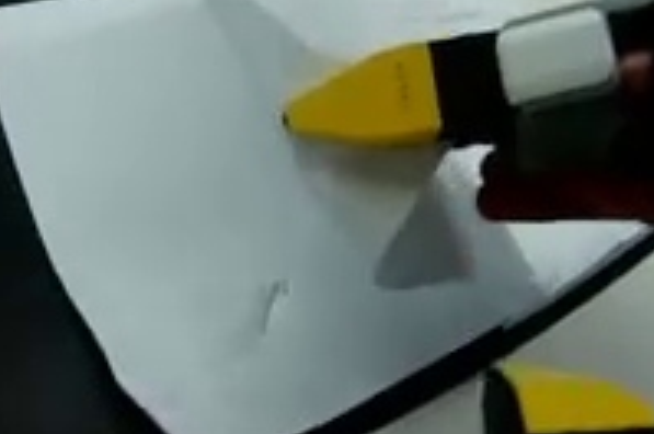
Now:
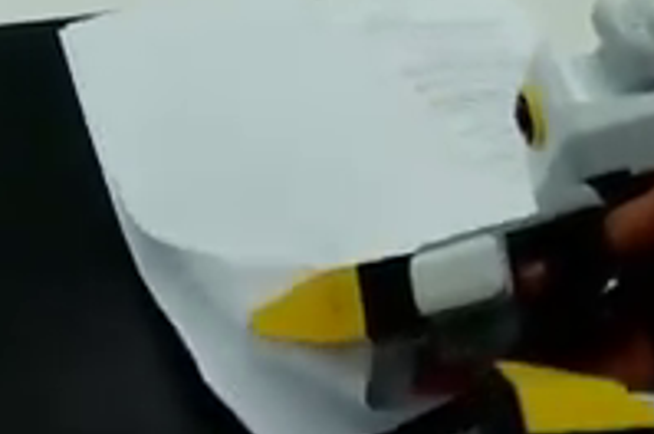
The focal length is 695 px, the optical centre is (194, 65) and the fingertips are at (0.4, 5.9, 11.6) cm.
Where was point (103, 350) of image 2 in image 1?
[46, 338]
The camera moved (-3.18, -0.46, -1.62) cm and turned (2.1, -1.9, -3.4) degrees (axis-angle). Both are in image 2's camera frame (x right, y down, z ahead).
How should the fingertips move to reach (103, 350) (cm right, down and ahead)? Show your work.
Match in image 1: (46, 338)
Lens distortion: too large to triangulate
Estimated depth: about 25.9 cm
Right of the camera: about -3.6 cm
Down from the camera: about 11.4 cm
Offset = (right, down, depth) - fingertips = (-3.6, 11.4, 25.9) - (0.4, 5.9, 11.6) = (-4.0, 5.5, 14.3) cm
Between the fingers? no
